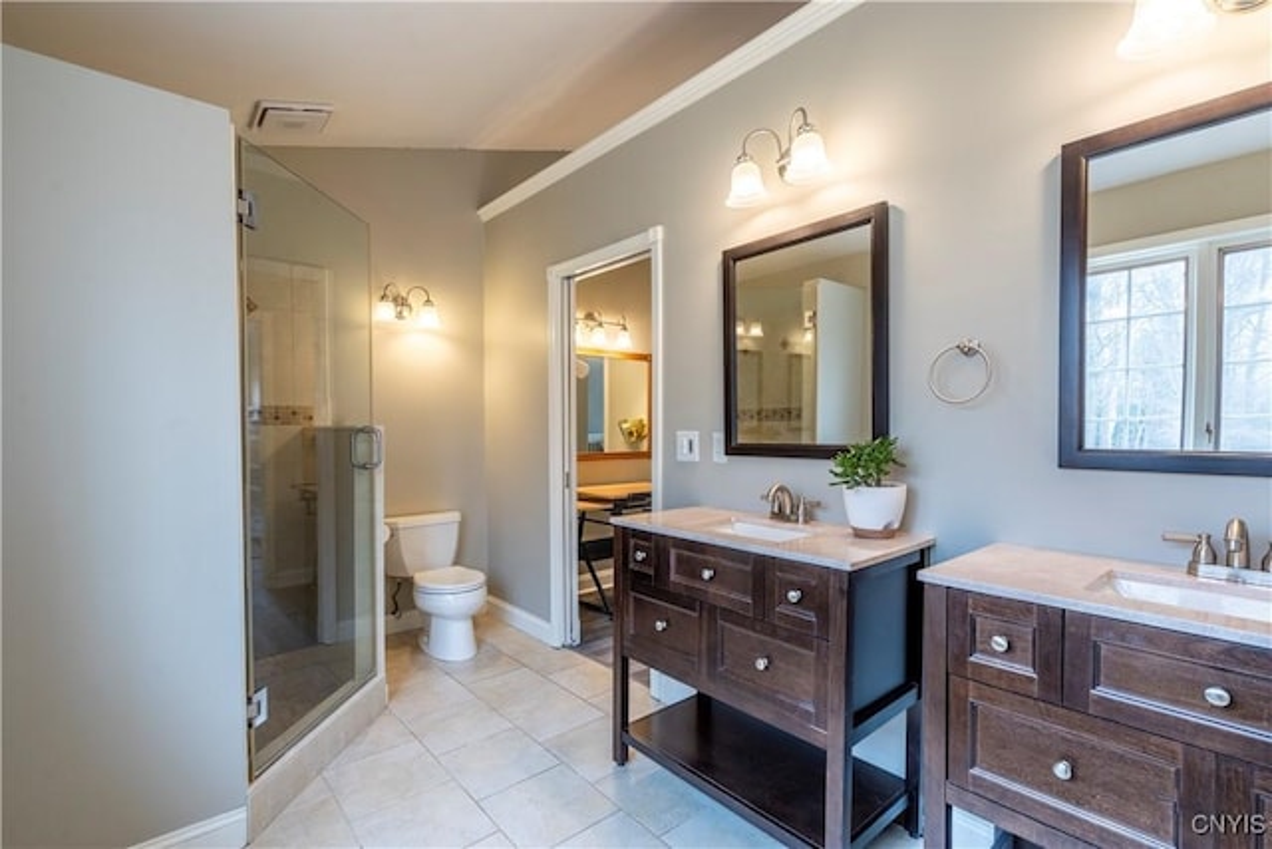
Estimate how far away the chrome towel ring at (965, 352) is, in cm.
172.7
